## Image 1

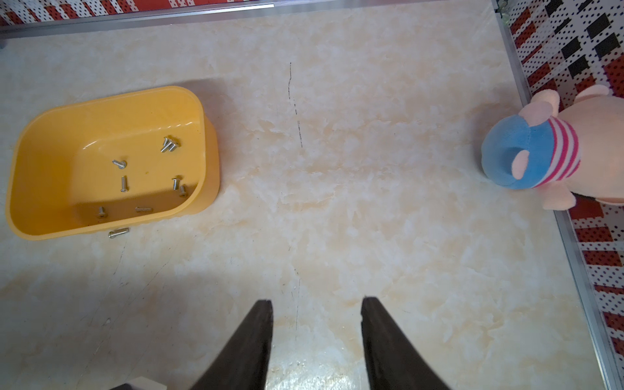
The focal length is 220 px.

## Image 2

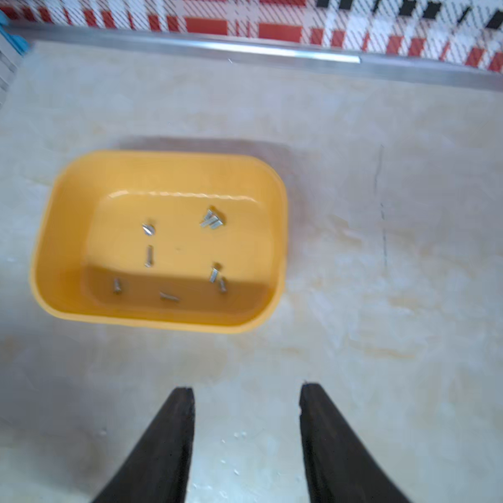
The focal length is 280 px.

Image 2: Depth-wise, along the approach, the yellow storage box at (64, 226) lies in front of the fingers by 0.221 metres.
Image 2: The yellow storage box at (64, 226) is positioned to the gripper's left.
